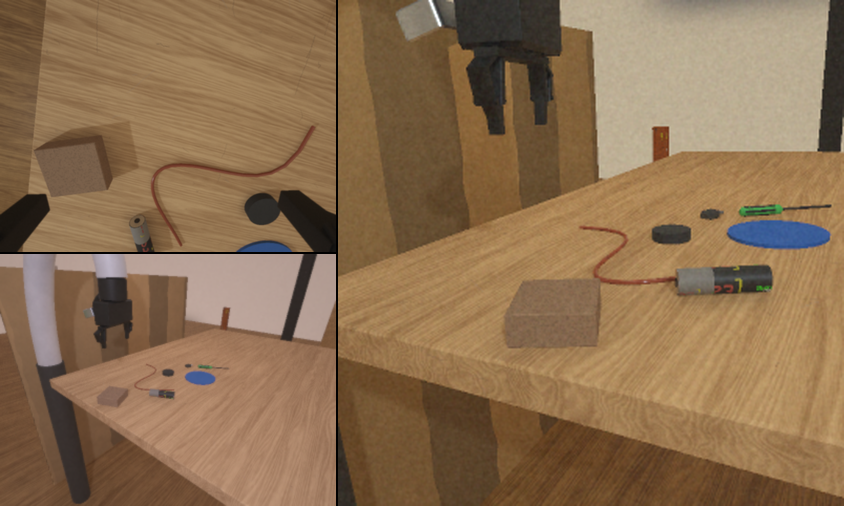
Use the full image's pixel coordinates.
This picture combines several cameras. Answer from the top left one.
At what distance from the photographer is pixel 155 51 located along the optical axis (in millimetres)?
182

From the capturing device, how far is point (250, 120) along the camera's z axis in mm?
206

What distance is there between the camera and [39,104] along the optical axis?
19.5 centimetres

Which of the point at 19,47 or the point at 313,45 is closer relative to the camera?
the point at 313,45

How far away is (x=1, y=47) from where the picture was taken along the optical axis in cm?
81.7

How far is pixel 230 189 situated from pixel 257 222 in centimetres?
5.5

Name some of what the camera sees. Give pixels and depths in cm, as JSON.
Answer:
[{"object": "box", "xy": [74, 166], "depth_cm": 19.1}, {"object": "battery", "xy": [141, 234], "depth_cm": 22.4}, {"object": "cap", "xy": [262, 209], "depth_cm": 22.8}]

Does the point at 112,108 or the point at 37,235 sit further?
the point at 37,235

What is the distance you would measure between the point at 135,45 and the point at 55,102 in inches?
4.11

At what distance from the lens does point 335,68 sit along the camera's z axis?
19.2 centimetres

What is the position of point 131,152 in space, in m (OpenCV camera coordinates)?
(-0.042, 0.031, 0.214)

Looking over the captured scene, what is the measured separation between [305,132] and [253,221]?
0.415 ft

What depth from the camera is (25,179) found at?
39.88 inches

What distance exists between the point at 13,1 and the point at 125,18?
94.7 centimetres

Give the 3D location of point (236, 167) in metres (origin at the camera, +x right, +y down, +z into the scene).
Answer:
(0.083, 0.051, 0.223)

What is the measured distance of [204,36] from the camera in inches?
7.07

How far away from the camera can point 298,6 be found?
0.174m
